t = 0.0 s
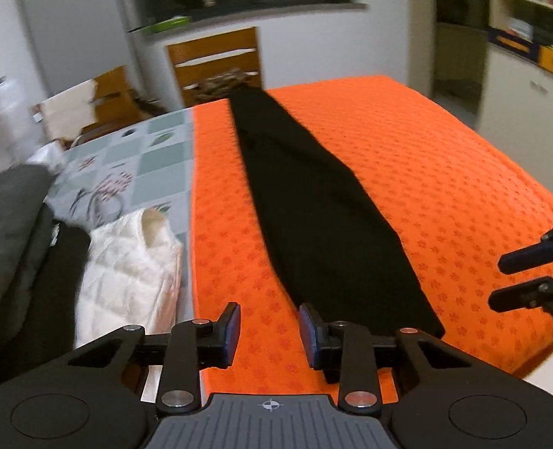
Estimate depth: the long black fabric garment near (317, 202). 16 in.
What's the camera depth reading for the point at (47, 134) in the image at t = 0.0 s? 39 in.
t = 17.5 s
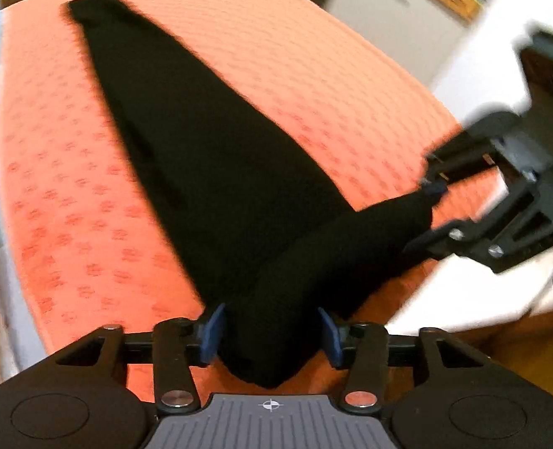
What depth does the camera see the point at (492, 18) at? 34 in.
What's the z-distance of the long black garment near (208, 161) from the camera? 9 in.
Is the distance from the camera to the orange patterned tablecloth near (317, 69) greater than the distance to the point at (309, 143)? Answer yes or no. Yes.
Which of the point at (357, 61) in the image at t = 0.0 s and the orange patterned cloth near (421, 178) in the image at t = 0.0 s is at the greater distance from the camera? The point at (357, 61) in the image at t = 0.0 s.
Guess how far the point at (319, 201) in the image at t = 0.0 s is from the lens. 16 in.
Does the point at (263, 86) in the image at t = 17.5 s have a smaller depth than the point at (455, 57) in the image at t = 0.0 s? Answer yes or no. Yes.
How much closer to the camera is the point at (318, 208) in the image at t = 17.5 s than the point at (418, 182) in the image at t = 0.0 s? 8 in.
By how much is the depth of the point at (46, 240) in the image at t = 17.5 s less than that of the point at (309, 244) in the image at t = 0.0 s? 7 in.
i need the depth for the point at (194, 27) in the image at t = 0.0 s 64 in.
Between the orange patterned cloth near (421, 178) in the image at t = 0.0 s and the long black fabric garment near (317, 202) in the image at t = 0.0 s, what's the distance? 7 in.
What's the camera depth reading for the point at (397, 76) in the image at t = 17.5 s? 17 in.
